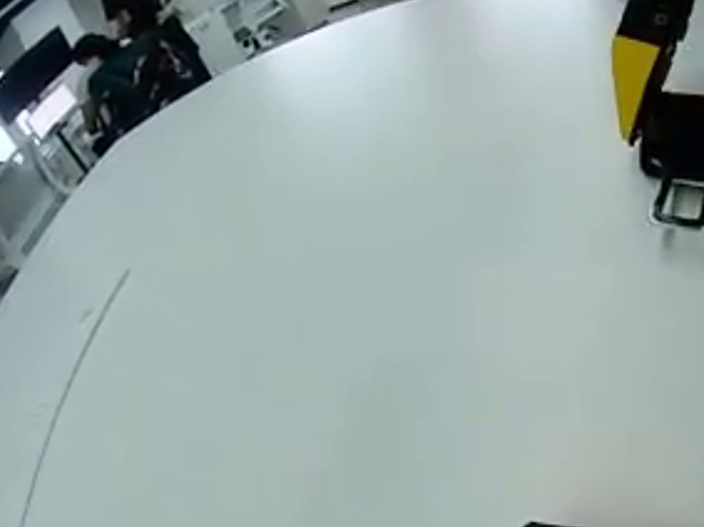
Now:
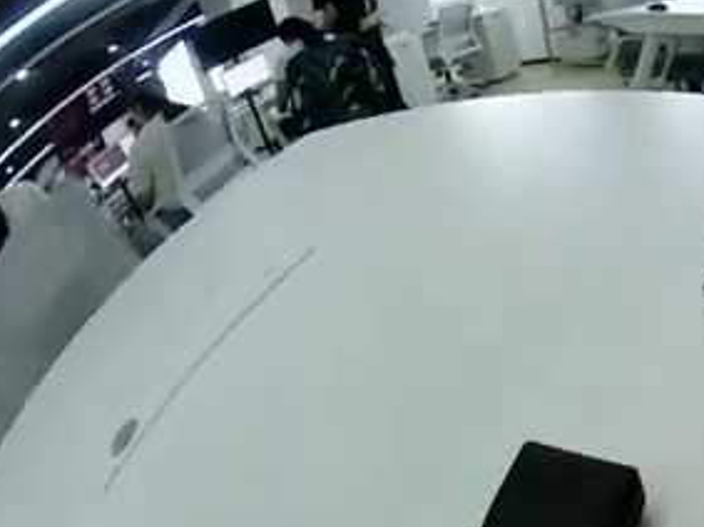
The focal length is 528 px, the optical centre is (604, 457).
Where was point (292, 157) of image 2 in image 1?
[99, 167]
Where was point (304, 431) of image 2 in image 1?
out of view
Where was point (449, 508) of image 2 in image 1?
out of view
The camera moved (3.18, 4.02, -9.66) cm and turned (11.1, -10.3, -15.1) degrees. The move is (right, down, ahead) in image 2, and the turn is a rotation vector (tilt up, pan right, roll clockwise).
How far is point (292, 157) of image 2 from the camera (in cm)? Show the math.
In image 1: (99, 167)
Lens distortion: too large to triangulate
Depth: about 64.5 cm
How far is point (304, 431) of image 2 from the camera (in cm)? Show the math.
In image 1: out of view, so can't triangulate
Depth: about 27.8 cm
